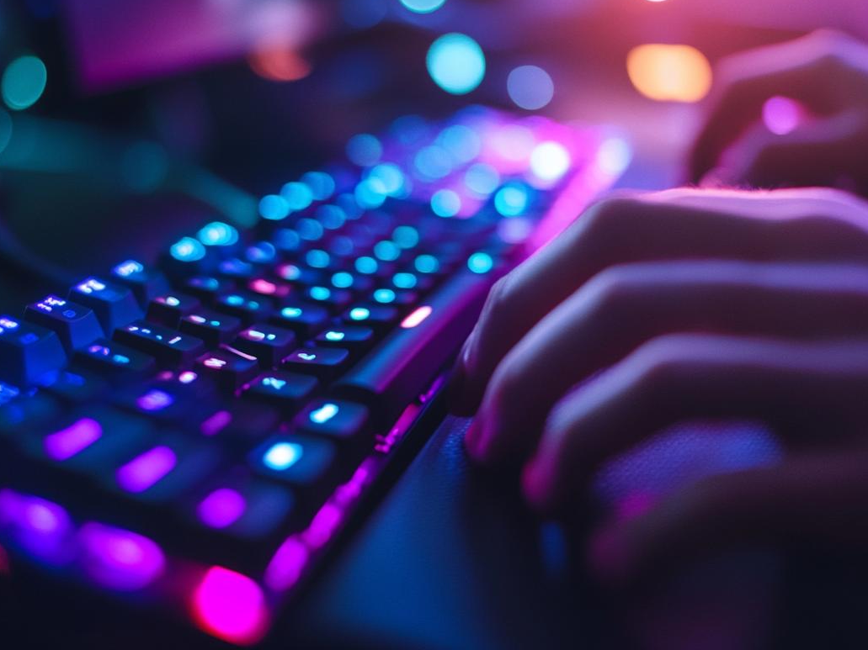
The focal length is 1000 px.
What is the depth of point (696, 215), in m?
0.41
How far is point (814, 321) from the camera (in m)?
0.37
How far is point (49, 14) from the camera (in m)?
0.59
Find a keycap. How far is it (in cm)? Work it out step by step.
Pixel: (416, 349)
Opposite edges: (364, 403), (485, 277)
Span in pixels = √((485 - 364)² + (403 - 277)²) = 175 px
True span ≈ 7.5 cm
Distance from the camera = focal length · true span / span in pixels = 1000 · 7.5 / 175 = 42.9 cm
